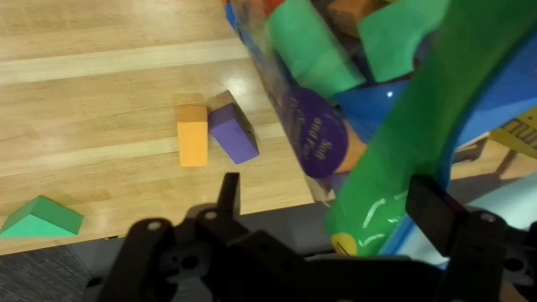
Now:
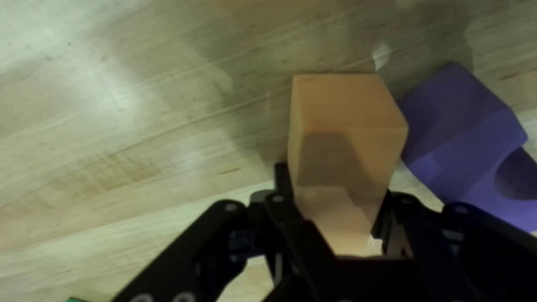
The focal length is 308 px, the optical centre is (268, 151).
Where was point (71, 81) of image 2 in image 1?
[110, 83]
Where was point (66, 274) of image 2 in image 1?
[49, 177]
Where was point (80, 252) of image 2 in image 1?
[68, 163]
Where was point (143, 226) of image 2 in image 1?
[113, 151]
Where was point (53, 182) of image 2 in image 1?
[76, 122]
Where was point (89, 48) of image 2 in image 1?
[124, 74]
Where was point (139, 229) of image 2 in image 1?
[110, 152]
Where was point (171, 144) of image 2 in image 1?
[143, 114]
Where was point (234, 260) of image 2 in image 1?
on the gripper
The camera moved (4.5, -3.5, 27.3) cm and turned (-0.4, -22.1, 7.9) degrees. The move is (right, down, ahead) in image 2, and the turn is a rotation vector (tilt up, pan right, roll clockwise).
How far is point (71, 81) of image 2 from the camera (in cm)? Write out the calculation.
Same point in image 1: (110, 83)
Lens distortion: small
Corrected for the turn = (110, 83) rotated by (0.4, 22.1, -7.9) degrees = (233, 101)
Shift in x = 233 − 71 = 162 px
Pixels from centre = 233 − 268 = -35 px
Depth = (focal length × move right − pixels from centre × move ahead) ÷ shift = (308 × 4.5 − (-35) × 27.3) ÷ 162 = (1386 − (-955.5)) ÷ 162 = 2341.5 ÷ 162 = 14.5 cm
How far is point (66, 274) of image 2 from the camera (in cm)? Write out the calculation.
Same point in image 1: (49, 177)
Lens distortion: small
Corrected for the turn = (49, 177) rotated by (0.4, 22.1, -7.9) degrees = (199, 188)
Shift in x = 199 − 66 = 133 px
Pixels from centre = 199 − 268 = -69 px
Depth = (focal length × move right − pixels from centre × move ahead) ÷ shift = (308 × 4.5 − (-69) × 27.3) ÷ 133 = (1386 − (-1883.7)) ÷ 133 = 3269.7 ÷ 133 = 24.6 cm
